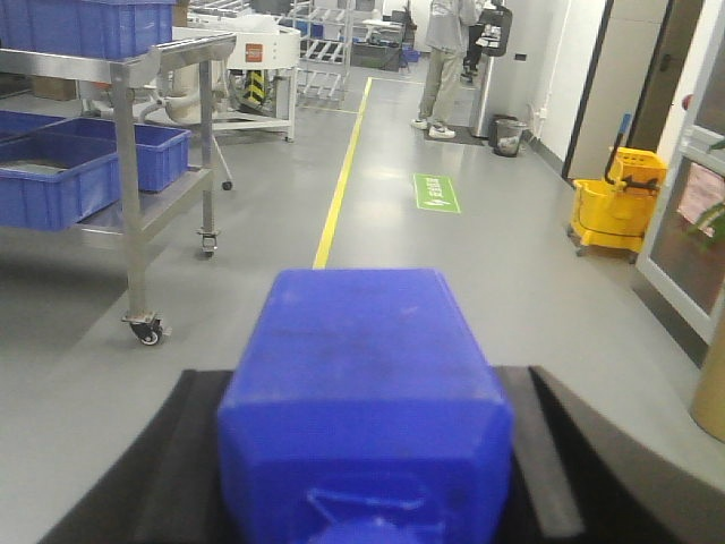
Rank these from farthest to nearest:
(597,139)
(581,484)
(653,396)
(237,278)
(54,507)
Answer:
(597,139), (237,278), (653,396), (54,507), (581,484)

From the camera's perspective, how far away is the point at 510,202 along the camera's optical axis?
11.806 feet

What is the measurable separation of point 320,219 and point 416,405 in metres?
2.935

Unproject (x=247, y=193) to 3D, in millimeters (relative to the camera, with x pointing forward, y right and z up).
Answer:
(3273, -641, 339)

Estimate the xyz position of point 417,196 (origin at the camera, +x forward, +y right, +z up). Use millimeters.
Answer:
(3523, 379, 345)

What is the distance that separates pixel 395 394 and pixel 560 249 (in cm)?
304.0

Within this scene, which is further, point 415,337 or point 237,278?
point 237,278

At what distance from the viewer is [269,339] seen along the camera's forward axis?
0.299 feet

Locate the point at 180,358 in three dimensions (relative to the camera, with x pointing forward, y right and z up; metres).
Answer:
(1.767, -0.554, -0.339)

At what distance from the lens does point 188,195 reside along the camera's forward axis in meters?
2.085

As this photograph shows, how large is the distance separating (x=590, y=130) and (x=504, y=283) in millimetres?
2207

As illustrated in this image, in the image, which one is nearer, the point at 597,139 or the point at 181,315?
the point at 181,315

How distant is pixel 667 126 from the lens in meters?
2.893

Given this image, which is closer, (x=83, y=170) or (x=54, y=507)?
(x=54, y=507)

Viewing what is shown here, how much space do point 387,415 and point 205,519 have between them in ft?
0.085

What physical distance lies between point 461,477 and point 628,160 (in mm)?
2951

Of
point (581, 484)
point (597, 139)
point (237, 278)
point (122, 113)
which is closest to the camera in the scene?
point (581, 484)

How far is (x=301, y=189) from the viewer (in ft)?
11.207

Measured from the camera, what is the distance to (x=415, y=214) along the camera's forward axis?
3.221 m

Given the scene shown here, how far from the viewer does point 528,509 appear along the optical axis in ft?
0.249

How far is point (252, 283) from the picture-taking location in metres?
2.268

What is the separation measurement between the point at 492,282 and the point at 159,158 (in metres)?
1.478

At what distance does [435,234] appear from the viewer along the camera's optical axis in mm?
2978
